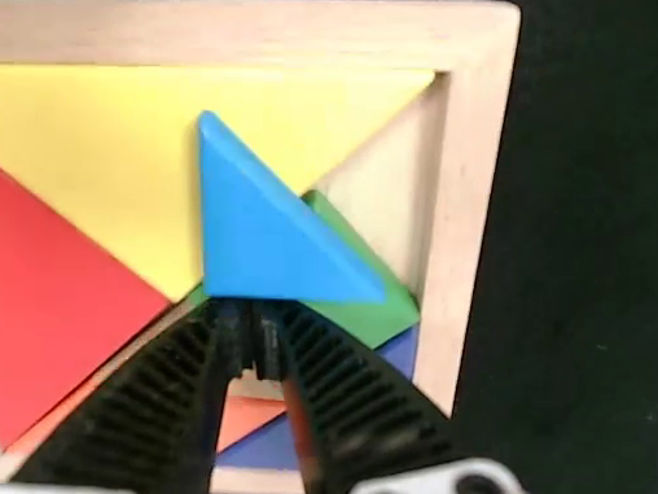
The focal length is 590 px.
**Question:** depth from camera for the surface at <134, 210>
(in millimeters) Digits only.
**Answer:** 118

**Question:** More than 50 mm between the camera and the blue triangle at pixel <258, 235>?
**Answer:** yes

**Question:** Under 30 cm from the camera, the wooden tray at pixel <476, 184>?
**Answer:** yes

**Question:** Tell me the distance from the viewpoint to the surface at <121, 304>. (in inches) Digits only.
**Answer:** 5.0

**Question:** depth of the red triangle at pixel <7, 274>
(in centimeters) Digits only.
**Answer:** 12.4

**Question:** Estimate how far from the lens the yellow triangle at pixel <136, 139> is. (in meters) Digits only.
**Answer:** 0.110

